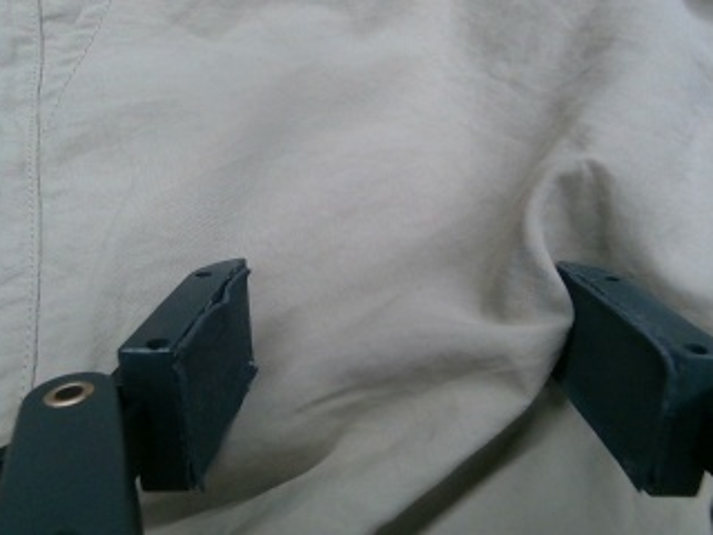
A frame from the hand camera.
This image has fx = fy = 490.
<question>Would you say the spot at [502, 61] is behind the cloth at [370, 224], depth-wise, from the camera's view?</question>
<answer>yep</answer>
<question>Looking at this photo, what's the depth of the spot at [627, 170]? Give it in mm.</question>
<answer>112 mm</answer>
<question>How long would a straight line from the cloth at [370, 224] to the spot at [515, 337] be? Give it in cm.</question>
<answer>3.9 cm</answer>
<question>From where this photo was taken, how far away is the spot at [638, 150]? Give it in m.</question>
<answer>0.119 m</answer>
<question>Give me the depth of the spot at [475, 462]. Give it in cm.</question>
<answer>8.6 cm</answer>
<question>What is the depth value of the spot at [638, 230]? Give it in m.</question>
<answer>0.105 m</answer>
